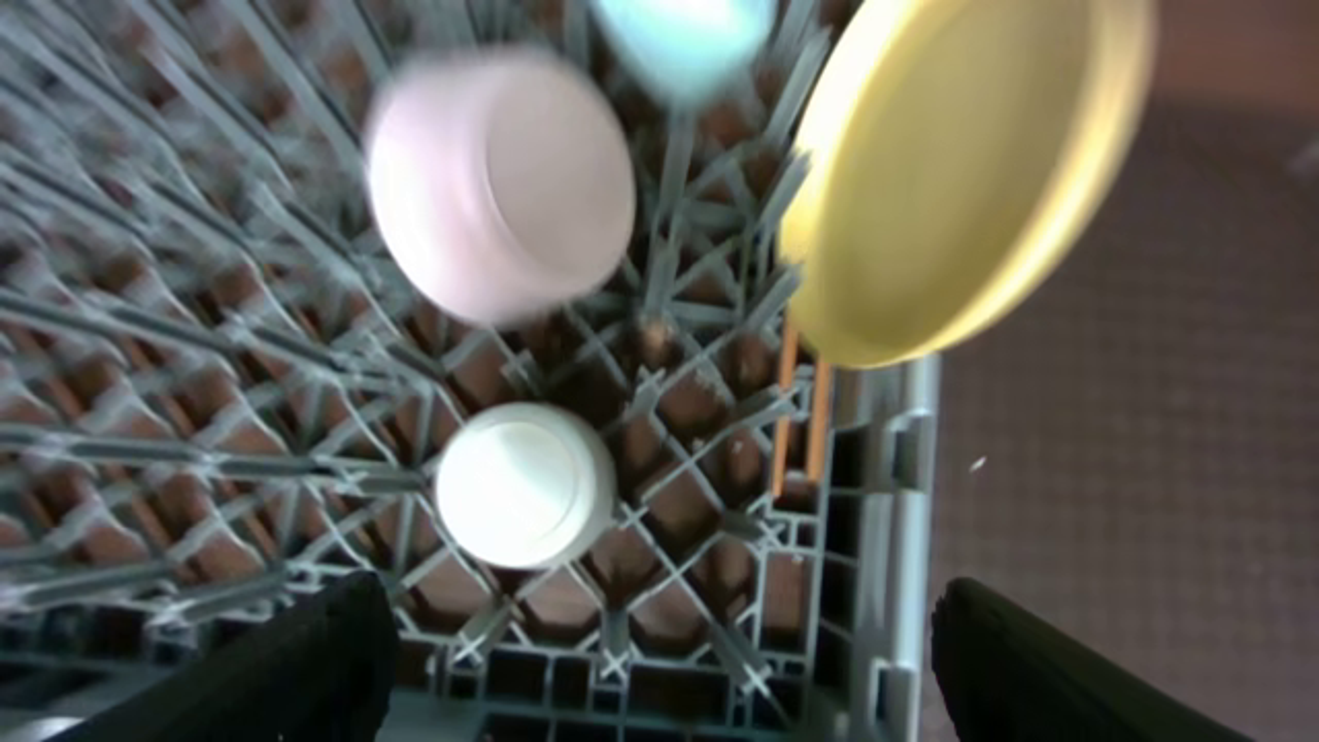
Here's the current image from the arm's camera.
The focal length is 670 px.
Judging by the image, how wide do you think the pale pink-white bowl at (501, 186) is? 0.109 m
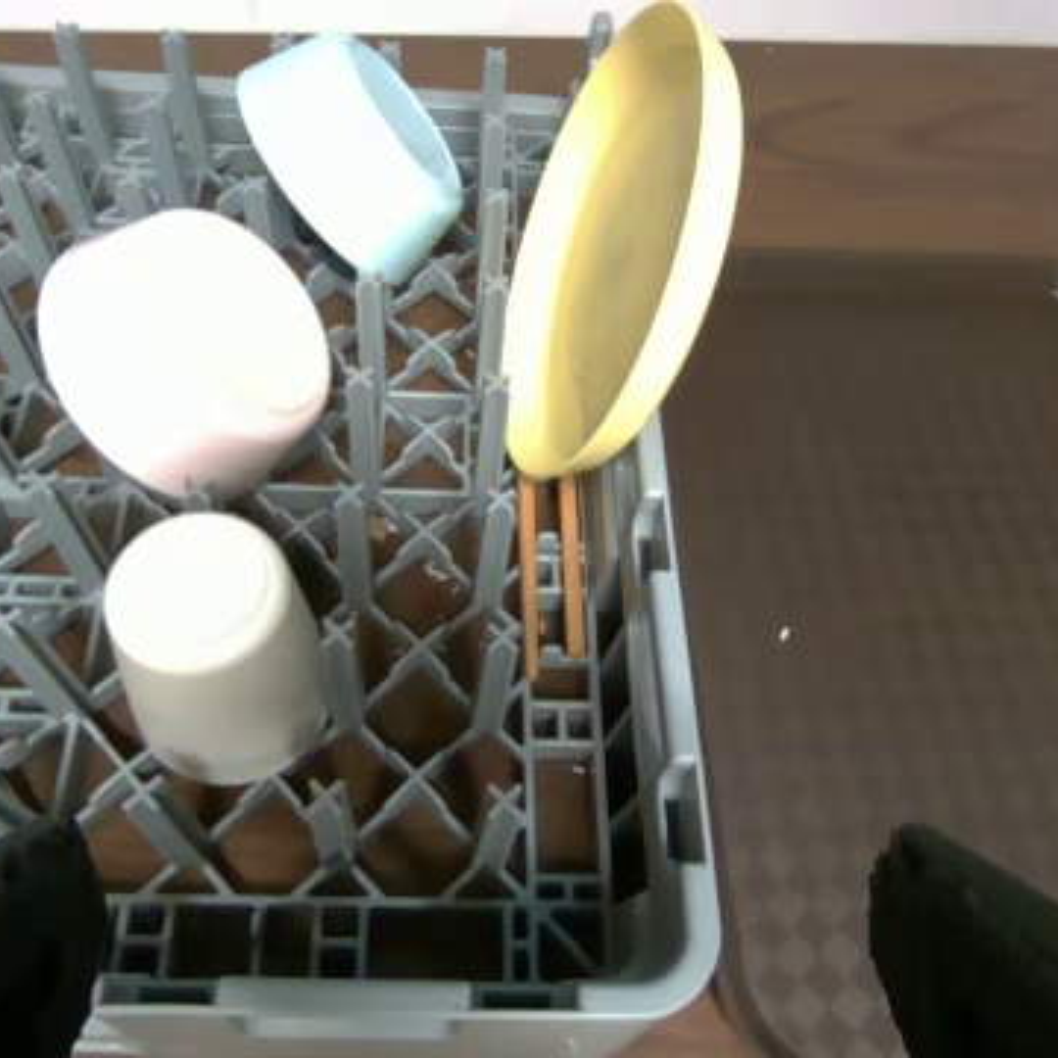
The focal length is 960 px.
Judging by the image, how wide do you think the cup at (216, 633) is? 0.062 m
